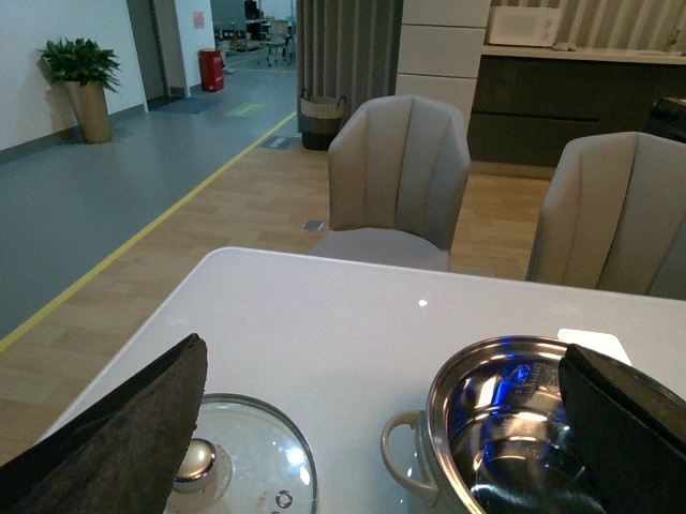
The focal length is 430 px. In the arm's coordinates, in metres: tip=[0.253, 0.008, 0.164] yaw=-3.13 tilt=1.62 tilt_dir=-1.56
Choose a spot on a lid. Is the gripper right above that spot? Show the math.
Lid: at (265, 463)
Going straight down, the gripper lands: below the image
Offset right in the image ≈ -0.082 m
Offset up in the image ≈ 0.228 m
Image right, in the arm's axes = (cos(yaw), sin(yaw)) = (cos(-3.13), sin(-3.13)) = (-1.000, -0.012)
Image up, in the arm's axes = (-sin(yaw), cos(yaw)) = (0.012, -1.000)
Move = offset right × image right + offset up × image up = -0.082 × (-1.000, -0.012) + 0.228 × (0.012, -1.000) = (0.085, -0.227) m
Target = tip + move = (0.253, 0.008) + (0.085, -0.227) = (0.338, -0.219) m
Length of the move = √(0.085² + (-0.227)²) = 0.242 m
Lined up (within 0.02 m)? 0.242 ≥ 0.02, so no
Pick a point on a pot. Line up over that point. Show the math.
Pot: at (494, 438)
Going straight down, the gripper lands: below the image
Offset right in the image ≈ 0.150 m
Offset up in the image ≈ 0.215 m
Image right, in the arm's axes = (cos(yaw), sin(yaw)) = (cos(-3.13), sin(-3.13)) = (-1.000, -0.012)
Image up, in the arm's axes = (-sin(yaw), cos(yaw)) = (0.012, -1.000)
Move = offset right × image right + offset up × image up = 0.150 × (-1.000, -0.012) + 0.215 × (0.012, -1.000) = (-0.147, -0.217) m
Target = tip + move = (0.253, 0.008) + (-0.147, -0.217) = (0.106, -0.209) m
Length of the move = √((-0.147)² + (-0.217)²) = 0.262 m
Lined up to begin with (within 0.02 m)? 0.262 ≥ 0.02, so no
